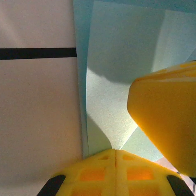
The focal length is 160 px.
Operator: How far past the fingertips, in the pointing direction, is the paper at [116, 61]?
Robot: 13 mm.
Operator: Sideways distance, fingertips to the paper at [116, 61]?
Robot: 1 mm right.
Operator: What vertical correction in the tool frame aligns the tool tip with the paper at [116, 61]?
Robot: 53 mm up.
